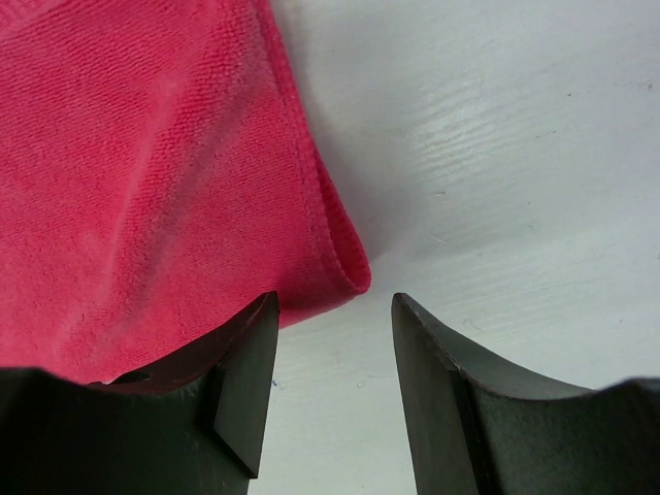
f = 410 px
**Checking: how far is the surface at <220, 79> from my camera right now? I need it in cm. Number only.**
12.5

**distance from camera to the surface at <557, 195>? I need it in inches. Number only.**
6.0

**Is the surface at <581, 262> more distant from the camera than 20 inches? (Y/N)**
N

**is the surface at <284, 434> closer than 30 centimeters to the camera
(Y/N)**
Y

